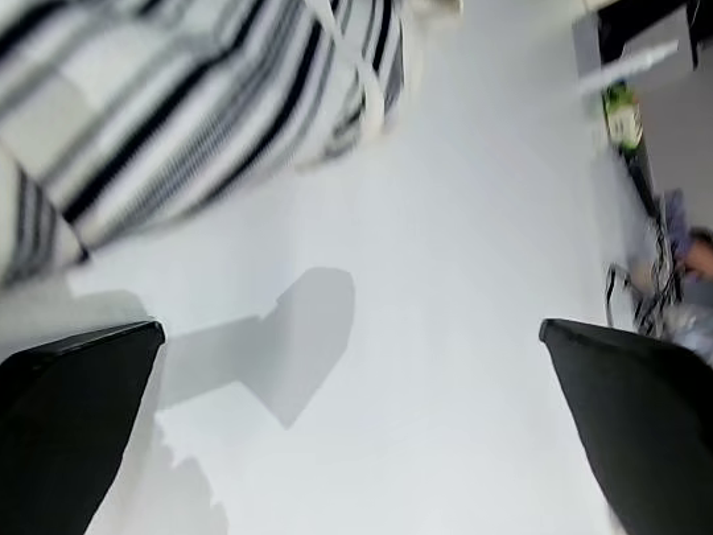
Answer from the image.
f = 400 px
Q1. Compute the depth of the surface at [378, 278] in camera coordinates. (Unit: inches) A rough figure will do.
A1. I'd estimate 7 in.

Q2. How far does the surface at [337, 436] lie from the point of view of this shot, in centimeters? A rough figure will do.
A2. Estimated at 13 cm.

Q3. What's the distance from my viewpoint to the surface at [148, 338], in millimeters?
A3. Roughly 85 mm.

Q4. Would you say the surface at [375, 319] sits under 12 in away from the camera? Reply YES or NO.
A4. YES

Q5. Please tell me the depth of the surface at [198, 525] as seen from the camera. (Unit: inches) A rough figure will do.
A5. Maybe 4 in.

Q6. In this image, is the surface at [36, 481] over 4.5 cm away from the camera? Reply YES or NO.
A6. YES

